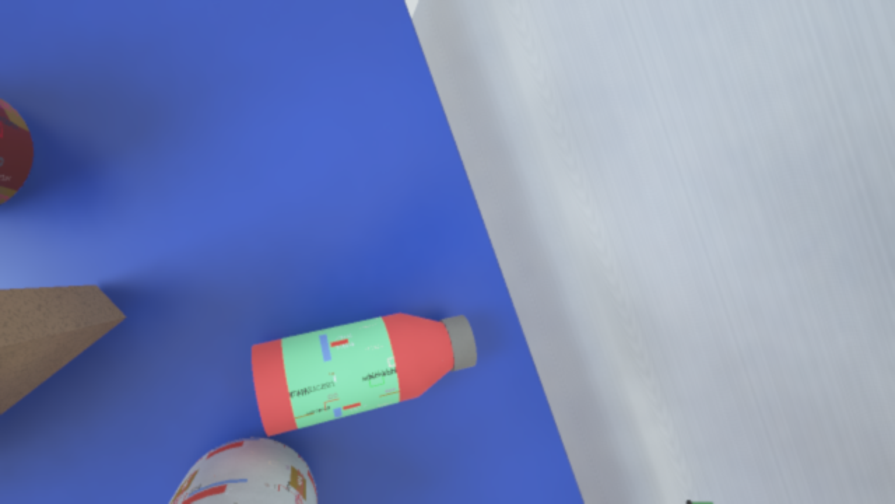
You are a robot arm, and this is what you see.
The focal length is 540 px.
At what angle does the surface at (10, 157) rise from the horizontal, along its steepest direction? 90 deg.
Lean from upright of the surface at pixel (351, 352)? 60 deg.
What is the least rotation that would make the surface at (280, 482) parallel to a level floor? 90 deg.
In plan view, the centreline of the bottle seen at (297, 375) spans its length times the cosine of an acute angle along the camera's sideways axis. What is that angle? 11 deg.
